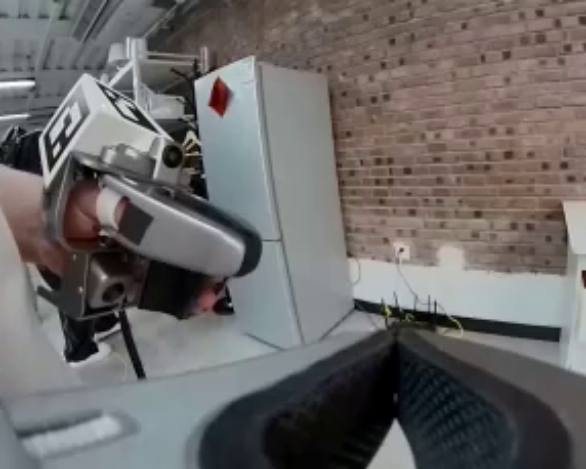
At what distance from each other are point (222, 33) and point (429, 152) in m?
2.105

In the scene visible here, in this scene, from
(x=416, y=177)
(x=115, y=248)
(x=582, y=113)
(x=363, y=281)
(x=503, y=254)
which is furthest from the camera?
(x=363, y=281)

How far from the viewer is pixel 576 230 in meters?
0.756

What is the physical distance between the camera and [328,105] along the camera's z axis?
175.1 cm

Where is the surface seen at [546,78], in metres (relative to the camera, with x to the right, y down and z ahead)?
(1.099, -0.685, 0.948)

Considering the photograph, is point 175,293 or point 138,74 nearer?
point 175,293

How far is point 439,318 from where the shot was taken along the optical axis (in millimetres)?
1685

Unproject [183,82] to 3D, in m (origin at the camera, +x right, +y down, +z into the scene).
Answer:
(-1.135, -1.408, 2.874)

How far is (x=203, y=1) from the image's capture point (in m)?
2.532

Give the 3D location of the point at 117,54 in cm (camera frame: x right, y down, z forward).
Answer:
(-159.0, -142.3, 237.6)

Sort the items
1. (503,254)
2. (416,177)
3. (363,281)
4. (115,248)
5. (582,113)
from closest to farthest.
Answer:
(115,248), (582,113), (503,254), (416,177), (363,281)

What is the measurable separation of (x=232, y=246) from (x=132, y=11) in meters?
3.687

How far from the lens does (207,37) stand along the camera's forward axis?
8.430 ft

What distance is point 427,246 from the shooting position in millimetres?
1653

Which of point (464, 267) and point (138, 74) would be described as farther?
point (138, 74)

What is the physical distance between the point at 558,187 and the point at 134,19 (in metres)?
4.017

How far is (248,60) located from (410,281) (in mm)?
1495

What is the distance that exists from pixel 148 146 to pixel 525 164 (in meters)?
1.511

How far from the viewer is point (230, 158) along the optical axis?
5.319 feet

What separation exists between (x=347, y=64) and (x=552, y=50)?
1157 mm

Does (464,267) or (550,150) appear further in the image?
(464,267)

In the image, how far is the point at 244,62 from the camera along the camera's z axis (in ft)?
4.476

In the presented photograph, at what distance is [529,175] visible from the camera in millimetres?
1145
